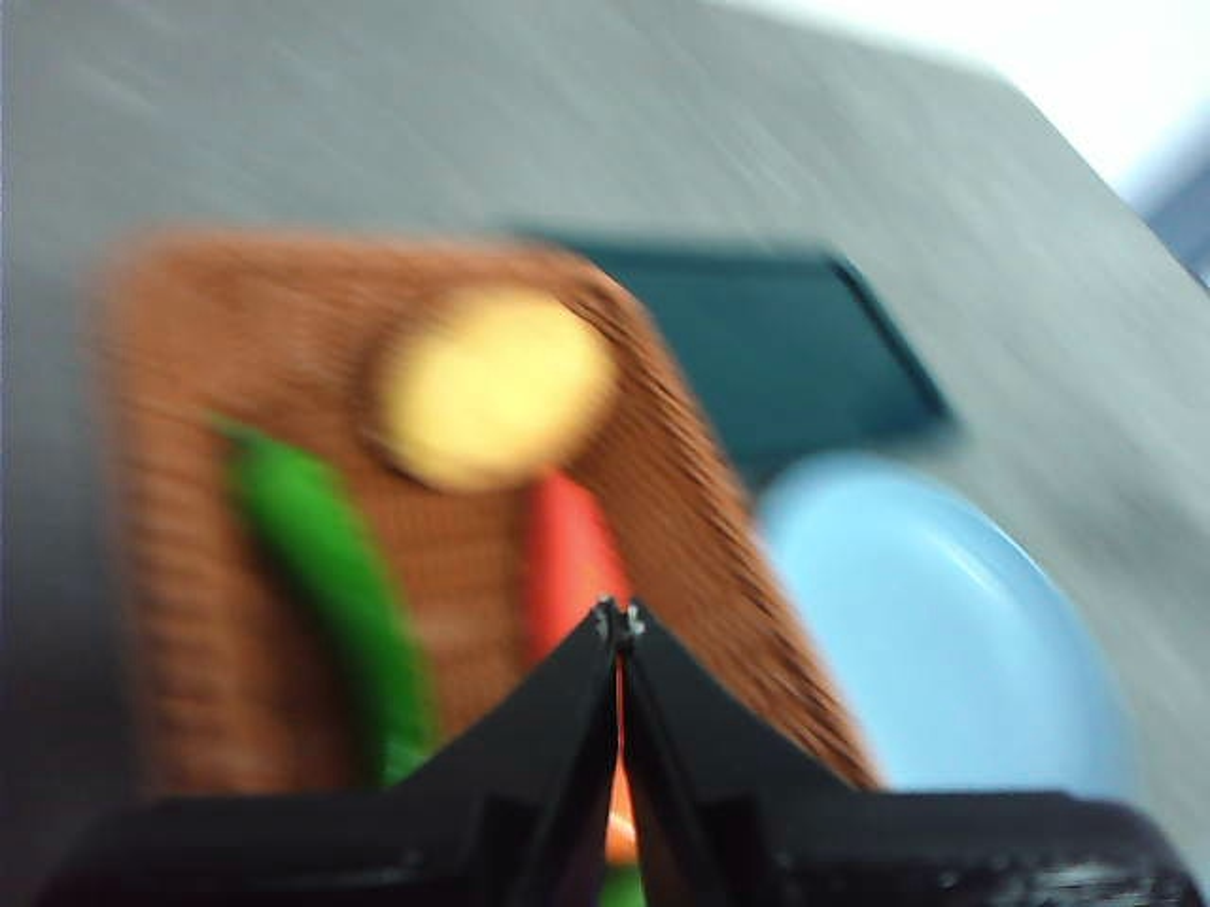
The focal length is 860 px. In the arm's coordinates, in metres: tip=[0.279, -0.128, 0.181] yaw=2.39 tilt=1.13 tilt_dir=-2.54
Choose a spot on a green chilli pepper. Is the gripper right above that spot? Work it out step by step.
Green chilli pepper: pixel (292, 499)
Where the gripper would land: (375, 903)
Gap right in the image ≈ -0.054 m
Gap up in the image ≈ 0.097 m
Image right, in the arm's axes = (cos(yaw), sin(yaw)) = (cos(2.39), sin(2.39)) = (-0.731, 0.683)
Image up, in the arm's axes = (-sin(yaw), cos(yaw)) = (-0.683, -0.731)
Move = gap right × image right + gap up × image up = -0.054 × (-0.731, 0.683) + 0.097 × (-0.683, -0.731) = (-0.027, -0.108) m
Goal = tip + move = (0.279, -0.128) + (-0.027, -0.108) = (0.252, -0.236) m
Length of the move = √((-0.027)² + (-0.108)²) = 0.111 m
Lined up (within 0.02 m)? 0.111 ≥ 0.02, so no
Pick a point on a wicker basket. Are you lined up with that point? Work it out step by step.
Wicker basket: pixel (258, 329)
Where the gripper would land: (375, 903)
Gap right in the image ≈ -0.082 m
Gap up in the image ≈ 0.167 m
Image right, in the arm's axes = (cos(yaw), sin(yaw)) = (cos(2.39), sin(2.39)) = (-0.731, 0.683)
Image up, in the arm's axes = (-sin(yaw), cos(yaw)) = (-0.683, -0.731)
Move = gap right × image right + gap up × image up = -0.082 × (-0.731, 0.683) + 0.167 × (-0.683, -0.731) = (-0.054, -0.178) m
Goal = tip + move = (0.279, -0.128) + (-0.054, -0.178) = (0.225, -0.306) m
Length of the move = √((-0.054)² + (-0.178)²) = 0.186 m
Lined up (within 0.02 m)? 0.186 ≥ 0.02, so no
